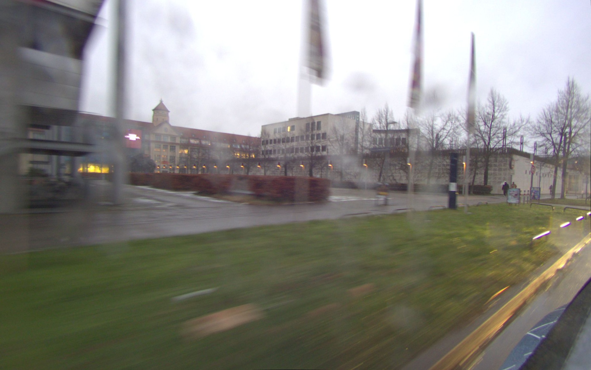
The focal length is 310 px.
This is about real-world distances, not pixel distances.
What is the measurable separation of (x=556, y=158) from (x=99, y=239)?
35.3 metres

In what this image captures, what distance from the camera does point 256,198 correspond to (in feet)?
49.6

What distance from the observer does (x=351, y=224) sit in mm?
9314

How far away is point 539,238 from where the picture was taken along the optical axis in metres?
7.47

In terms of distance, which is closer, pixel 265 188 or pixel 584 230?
pixel 584 230

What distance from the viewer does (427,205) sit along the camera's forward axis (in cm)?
1686

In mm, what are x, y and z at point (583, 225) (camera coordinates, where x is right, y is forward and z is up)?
(9739, 10183, -1423)

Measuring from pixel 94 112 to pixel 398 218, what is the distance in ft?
36.1

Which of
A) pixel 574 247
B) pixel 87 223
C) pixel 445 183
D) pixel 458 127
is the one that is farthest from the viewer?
pixel 445 183

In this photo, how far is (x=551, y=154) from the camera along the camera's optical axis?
2752cm

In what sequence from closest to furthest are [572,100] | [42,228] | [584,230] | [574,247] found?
[574,247], [42,228], [584,230], [572,100]

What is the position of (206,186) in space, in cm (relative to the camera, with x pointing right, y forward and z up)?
(-527, 1890, -31)

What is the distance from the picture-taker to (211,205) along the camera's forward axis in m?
13.1

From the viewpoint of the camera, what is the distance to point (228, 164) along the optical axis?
66.3m

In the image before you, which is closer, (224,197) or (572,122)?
(224,197)

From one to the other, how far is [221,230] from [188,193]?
13572mm

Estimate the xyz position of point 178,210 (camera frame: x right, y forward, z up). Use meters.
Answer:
(-4.10, 11.15, -1.03)

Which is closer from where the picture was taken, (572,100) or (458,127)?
(572,100)

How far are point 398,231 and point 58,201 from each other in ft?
45.9

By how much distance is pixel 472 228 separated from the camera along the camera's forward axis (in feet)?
28.9

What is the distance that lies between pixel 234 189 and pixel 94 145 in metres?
10.5

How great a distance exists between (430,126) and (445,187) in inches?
313

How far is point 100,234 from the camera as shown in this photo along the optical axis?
688 cm
